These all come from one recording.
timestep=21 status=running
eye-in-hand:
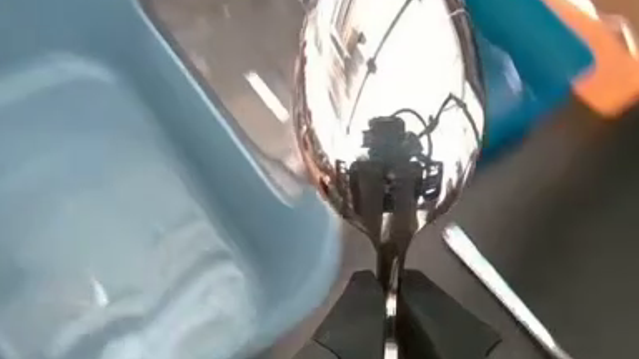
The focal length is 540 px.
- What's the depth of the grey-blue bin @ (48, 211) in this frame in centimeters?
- About 34.3cm from the camera.
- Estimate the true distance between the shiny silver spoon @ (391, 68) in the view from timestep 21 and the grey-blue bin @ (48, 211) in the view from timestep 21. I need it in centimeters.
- About 30.8cm.
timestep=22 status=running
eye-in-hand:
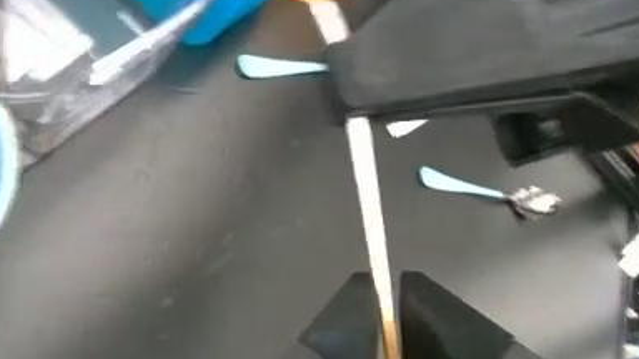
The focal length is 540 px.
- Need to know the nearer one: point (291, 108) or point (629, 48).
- That would be point (629, 48).
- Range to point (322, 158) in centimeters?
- I'd estimate 39.8cm.
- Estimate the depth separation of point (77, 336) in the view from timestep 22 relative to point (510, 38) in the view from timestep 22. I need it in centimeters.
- About 17.1cm.
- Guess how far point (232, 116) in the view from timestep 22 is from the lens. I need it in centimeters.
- Its depth is about 36.8cm.
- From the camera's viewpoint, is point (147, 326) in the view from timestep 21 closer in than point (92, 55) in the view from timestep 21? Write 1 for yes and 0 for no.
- 1
